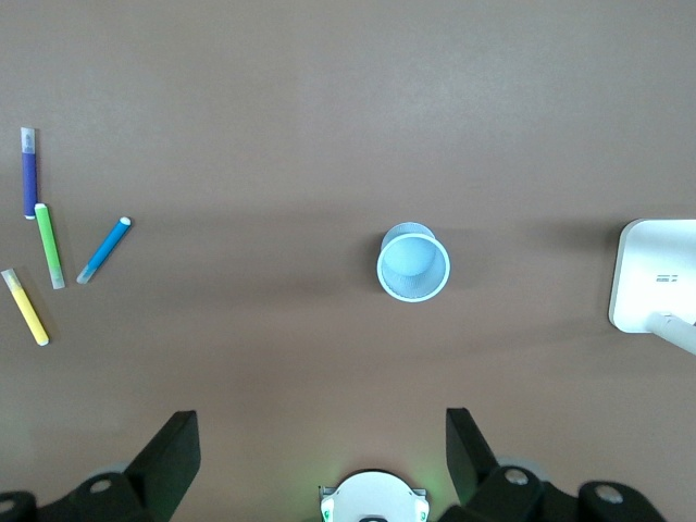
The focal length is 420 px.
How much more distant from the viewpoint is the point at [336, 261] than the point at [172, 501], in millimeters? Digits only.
505
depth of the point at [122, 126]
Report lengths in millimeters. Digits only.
594
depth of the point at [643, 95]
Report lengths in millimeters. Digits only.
549
